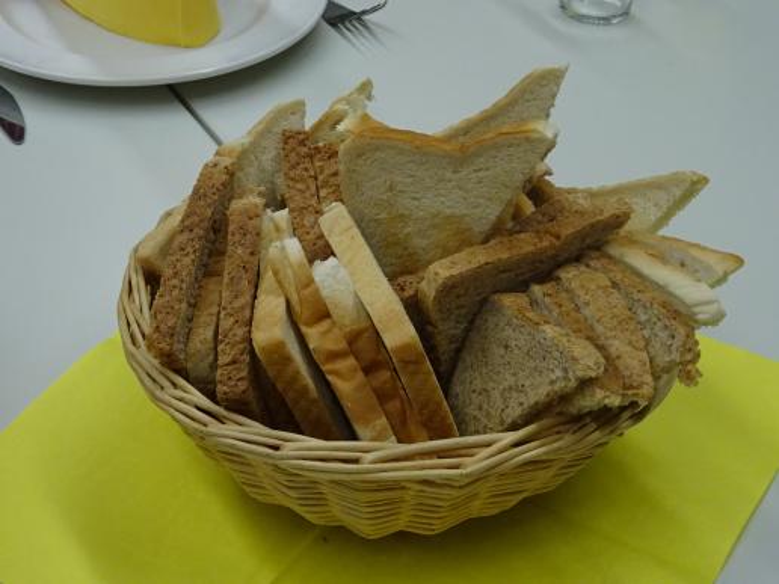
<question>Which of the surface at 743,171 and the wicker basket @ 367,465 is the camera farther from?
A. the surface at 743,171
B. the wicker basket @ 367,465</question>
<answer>A</answer>
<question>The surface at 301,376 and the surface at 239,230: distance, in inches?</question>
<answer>3 inches</answer>
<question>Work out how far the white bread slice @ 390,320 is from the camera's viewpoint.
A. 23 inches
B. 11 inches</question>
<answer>A</answer>
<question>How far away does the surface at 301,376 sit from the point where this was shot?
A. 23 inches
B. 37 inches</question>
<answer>A</answer>
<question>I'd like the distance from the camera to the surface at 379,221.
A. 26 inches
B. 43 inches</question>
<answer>A</answer>
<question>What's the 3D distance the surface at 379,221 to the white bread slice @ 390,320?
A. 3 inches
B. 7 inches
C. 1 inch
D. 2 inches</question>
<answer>A</answer>
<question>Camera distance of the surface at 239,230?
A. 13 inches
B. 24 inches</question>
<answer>B</answer>
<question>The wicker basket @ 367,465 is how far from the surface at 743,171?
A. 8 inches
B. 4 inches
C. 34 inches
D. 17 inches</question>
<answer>D</answer>
